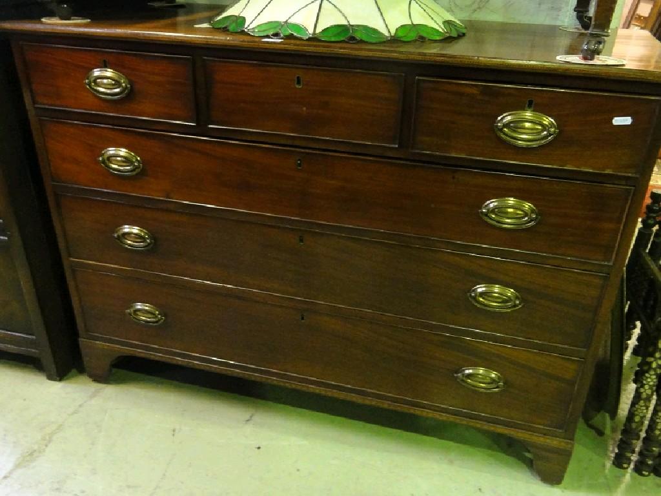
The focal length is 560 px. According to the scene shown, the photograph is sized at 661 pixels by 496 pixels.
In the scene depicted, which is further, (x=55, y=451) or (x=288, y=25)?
(x=55, y=451)

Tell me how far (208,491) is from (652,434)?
105 cm

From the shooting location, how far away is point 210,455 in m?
1.39

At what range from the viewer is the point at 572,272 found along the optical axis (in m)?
1.10

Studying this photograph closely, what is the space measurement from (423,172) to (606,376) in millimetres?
814

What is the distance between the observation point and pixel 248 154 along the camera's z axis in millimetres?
1176

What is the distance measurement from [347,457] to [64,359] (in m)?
0.86

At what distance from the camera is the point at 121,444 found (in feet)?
4.64

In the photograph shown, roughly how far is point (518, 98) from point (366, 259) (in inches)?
17.6

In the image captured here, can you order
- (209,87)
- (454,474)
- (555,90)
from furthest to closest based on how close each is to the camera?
(454,474) → (209,87) → (555,90)

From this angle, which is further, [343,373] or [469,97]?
[343,373]

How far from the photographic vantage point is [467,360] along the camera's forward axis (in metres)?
1.26

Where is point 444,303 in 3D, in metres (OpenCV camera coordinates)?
(0.25, 0.12, 1.21)

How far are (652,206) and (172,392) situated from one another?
55.4 inches

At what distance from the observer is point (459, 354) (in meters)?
1.26

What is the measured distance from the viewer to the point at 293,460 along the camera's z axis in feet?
4.56

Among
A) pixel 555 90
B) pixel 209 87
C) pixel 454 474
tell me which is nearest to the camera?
pixel 555 90

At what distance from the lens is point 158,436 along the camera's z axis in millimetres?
1442

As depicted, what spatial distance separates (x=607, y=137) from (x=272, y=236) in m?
0.69

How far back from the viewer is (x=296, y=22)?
1.09 meters

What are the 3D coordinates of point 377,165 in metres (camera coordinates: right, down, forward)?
(0.09, -0.16, 1.11)

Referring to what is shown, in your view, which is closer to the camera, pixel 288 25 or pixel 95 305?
pixel 288 25

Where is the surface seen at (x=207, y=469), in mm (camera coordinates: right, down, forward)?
(-299, 538, 1355)
